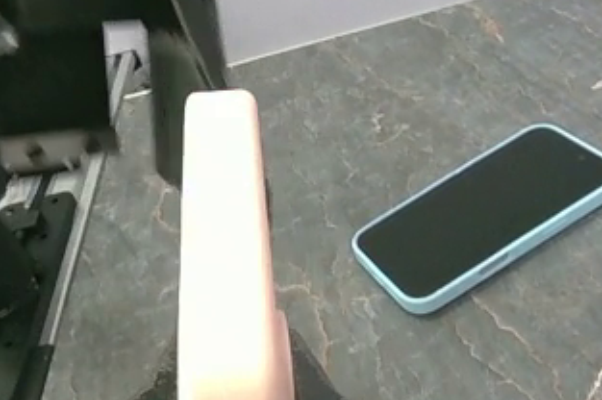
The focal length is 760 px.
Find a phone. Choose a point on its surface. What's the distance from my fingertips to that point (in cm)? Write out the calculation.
Where the fingertips would meet: at (244, 347), depth ≈ 14.9 cm
Phone: at (541, 181), depth ≈ 43.9 cm
Ahead = object depth - fingertip depth = 43.9 - 14.9 = 29.0 cm
Right of the fingertips ≈ 17.0 cm
Down from the fingertips ≈ -5.6 cm
Distance = √(ahead² + right² + down²) = √(29.0² + 17.0² + (-5.6)²) = 34.1 cm
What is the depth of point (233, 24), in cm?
72.3
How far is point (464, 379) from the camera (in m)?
0.38
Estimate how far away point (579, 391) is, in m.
0.35
